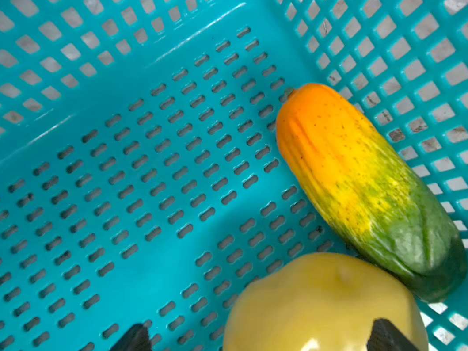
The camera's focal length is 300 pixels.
Sliding the corn over to the yellow potato would move it in the image in this vertical direction: down.
Keeping the gripper fixed, to line up with it the corn would have to be pushed in this view to the left.
